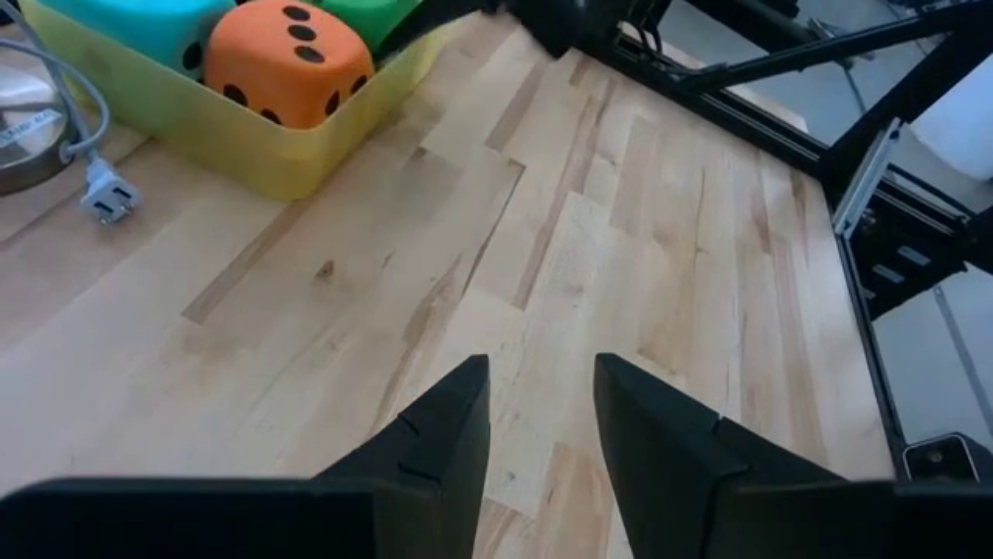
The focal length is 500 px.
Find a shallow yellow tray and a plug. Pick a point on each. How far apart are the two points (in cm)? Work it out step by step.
Shallow yellow tray: pixel (281, 160), depth: about 30.9 cm
Plug: pixel (112, 199), depth: about 27.3 cm
Gap in the image plane: about 8.4 cm
Depth gap = 30.9 - 27.3 = 3.6 cm
Total distance = sqrt(gap in the image plane^2 + depth gap^2) = sqrt(8.4^2 + 3.6^2) = 9.1 cm
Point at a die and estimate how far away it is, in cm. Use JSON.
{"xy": [287, 56], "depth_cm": 29.3}
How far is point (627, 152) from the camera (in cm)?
52.6
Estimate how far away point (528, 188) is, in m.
0.431
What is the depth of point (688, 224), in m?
0.486
